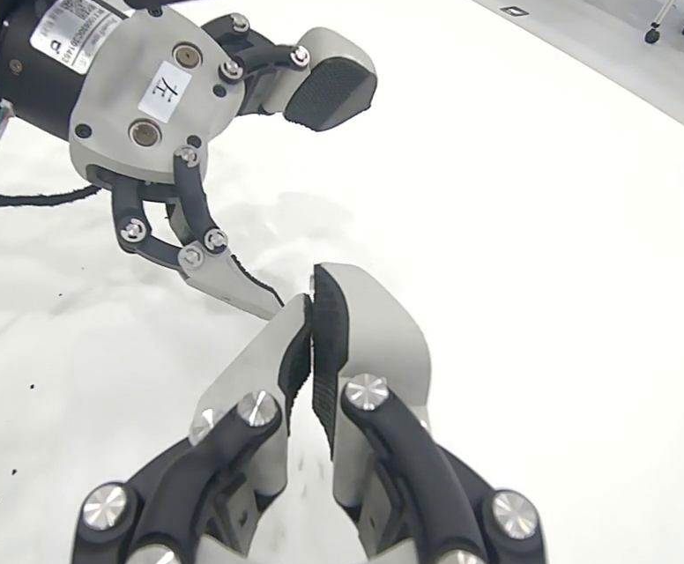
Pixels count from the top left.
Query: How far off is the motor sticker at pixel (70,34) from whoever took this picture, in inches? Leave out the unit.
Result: 5.4
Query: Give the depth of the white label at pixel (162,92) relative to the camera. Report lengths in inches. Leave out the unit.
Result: 6.2
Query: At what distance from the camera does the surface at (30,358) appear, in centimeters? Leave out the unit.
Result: 19.9
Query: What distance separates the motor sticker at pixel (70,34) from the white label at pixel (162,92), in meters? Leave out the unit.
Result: 0.036
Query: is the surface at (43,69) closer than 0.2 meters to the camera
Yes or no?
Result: Yes.
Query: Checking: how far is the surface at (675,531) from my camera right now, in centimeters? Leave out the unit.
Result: 17.6
